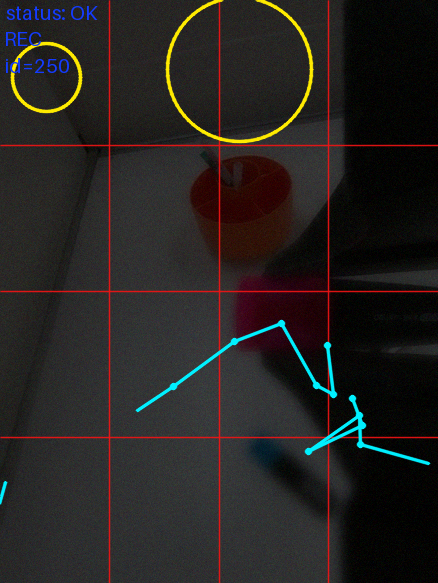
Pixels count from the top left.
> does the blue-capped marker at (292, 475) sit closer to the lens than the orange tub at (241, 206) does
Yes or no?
Yes
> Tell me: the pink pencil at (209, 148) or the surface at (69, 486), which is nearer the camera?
The surface at (69, 486)
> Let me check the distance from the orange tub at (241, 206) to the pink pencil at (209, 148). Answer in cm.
8.8 centimetres
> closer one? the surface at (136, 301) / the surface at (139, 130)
The surface at (136, 301)
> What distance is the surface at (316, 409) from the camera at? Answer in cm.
9.2 centimetres
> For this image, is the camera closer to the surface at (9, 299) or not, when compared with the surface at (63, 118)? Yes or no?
Yes
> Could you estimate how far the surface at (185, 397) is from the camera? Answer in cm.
50.4 centimetres
